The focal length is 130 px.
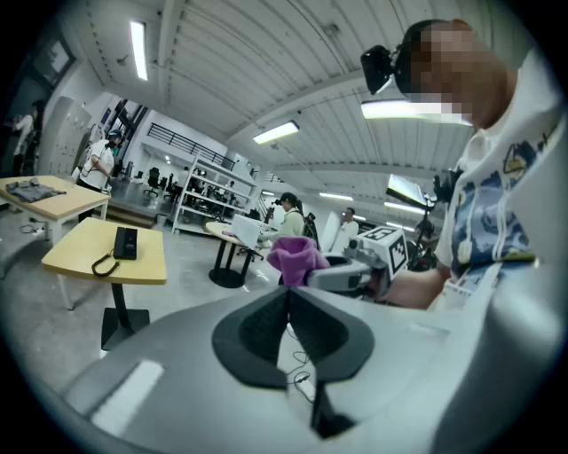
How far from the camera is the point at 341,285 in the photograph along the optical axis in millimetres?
160

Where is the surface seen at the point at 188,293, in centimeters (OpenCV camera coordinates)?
(-109.4, 83.3, 122.3)

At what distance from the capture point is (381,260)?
17.3cm

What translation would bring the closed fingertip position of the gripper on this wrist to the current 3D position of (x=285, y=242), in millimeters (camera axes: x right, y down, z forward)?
(-7, -23, 73)

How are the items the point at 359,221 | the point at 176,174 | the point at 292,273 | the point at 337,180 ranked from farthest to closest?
the point at 176,174 → the point at 359,221 → the point at 337,180 → the point at 292,273

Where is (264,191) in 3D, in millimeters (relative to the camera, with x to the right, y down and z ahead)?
(-925, -1340, 6190)

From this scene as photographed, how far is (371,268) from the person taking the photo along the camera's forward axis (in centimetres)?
16.6

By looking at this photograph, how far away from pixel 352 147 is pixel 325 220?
332.9 centimetres

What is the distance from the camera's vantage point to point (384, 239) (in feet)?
0.594

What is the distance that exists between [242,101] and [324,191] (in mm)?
3974

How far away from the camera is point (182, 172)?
4184 millimetres

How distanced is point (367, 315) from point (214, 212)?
145.78 inches

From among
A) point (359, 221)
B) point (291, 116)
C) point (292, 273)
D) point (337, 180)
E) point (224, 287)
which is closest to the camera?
point (292, 273)

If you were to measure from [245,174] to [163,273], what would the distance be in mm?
8594

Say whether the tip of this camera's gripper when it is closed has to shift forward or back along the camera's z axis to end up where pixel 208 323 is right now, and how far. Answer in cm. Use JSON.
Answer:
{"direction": "back", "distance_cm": 5.4}

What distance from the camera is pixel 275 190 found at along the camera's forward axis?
19.045 ft

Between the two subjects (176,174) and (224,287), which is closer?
(224,287)

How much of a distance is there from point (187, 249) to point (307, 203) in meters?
4.651

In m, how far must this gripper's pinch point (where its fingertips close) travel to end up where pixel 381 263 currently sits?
0.145

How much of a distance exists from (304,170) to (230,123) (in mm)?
2322

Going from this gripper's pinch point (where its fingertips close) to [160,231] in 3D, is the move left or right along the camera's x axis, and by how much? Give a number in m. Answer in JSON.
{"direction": "left", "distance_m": 0.975}

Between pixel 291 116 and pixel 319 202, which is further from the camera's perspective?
pixel 319 202

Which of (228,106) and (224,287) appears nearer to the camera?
(224,287)

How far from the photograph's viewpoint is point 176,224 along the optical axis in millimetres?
2562

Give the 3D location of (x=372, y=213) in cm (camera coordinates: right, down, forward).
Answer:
(342.1, -27.3, 467.5)

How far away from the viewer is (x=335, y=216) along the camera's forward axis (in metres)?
5.225

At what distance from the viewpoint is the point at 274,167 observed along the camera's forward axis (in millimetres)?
4482
